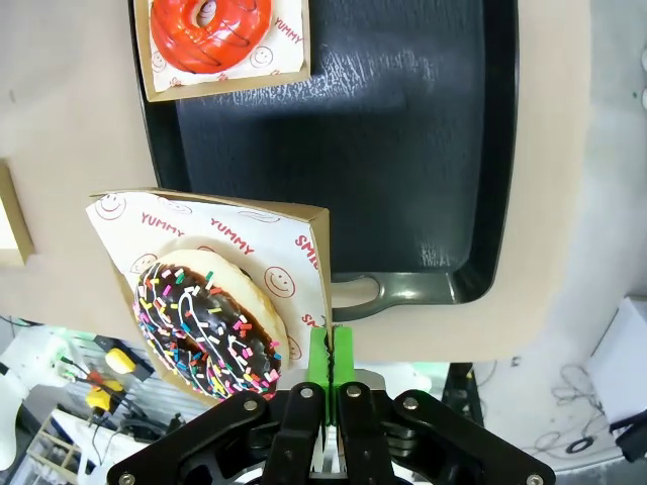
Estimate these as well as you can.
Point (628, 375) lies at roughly 115.1 cm from the camera.
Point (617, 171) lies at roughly 100.9 cm from the camera.
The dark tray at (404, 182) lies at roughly 29.2 cm from the camera.
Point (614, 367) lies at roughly 127.6 cm from the camera.
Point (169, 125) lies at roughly 28.0 cm from the camera.
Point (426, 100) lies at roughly 25.6 cm from the camera.
